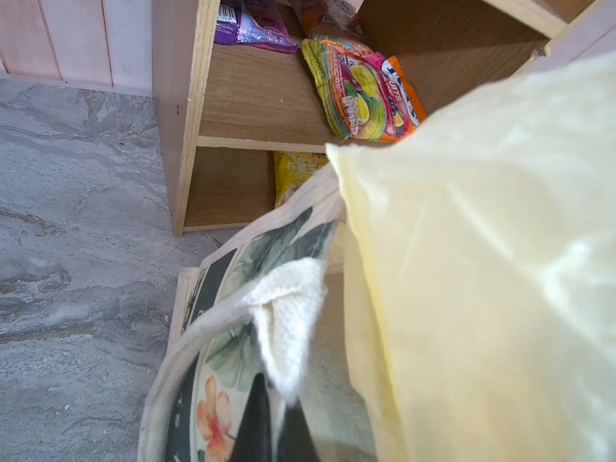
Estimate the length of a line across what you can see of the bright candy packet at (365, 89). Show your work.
Actual size ≈ 13.7 cm
Endpoints: (348, 41), (385, 141)
Size in pixels = √((385 - 348)² + (141 - 41)²) = 107 px
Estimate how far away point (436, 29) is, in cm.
32.6
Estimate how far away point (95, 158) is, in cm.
36.5
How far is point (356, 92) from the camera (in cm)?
28.6
